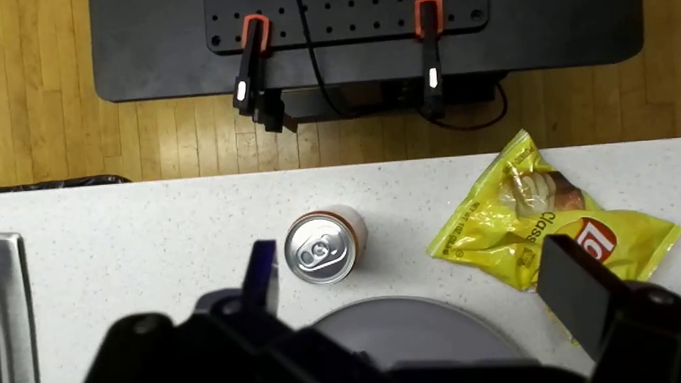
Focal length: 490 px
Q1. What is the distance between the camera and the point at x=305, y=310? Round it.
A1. Roughly 0.46 metres

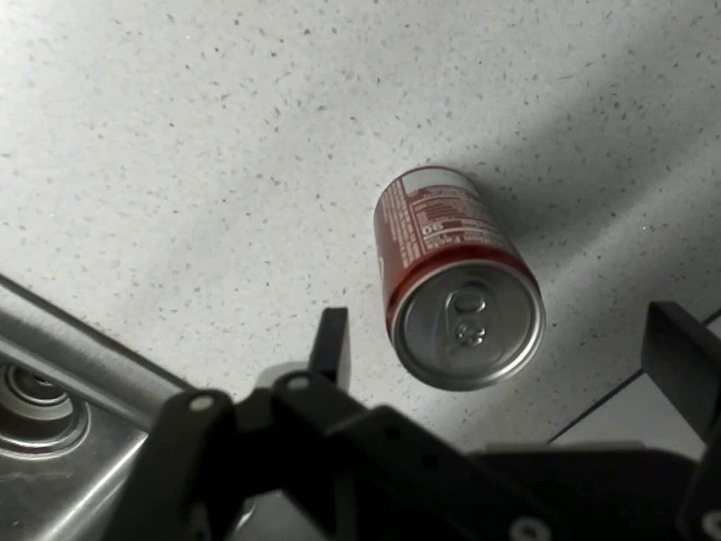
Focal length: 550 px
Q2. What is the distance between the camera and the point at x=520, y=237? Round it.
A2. Roughly 0.28 metres

